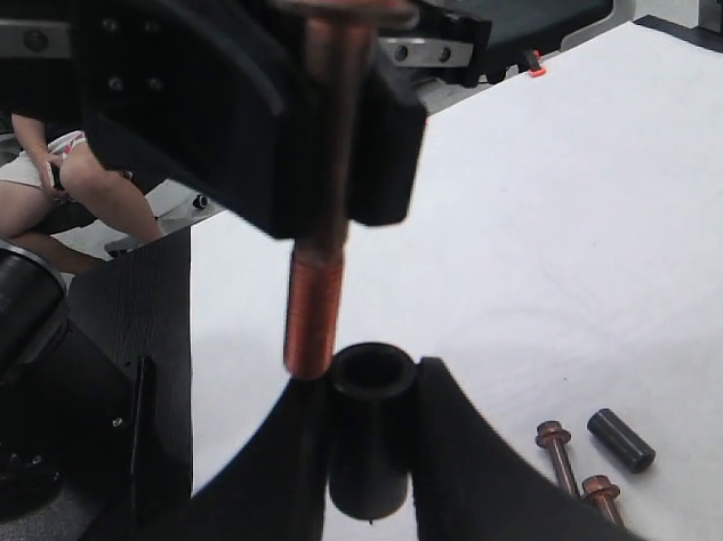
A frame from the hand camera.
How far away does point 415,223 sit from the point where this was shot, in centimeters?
Roughly 54.2 cm.
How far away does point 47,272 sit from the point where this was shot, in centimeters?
Roughly 44.0 cm.
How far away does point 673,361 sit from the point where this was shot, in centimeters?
Roughly 35.3 cm.
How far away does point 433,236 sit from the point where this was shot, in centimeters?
Roughly 51.7 cm.
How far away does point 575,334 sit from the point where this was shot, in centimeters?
Roughly 39.1 cm.
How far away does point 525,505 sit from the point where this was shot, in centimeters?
Roughly 6.9 cm.
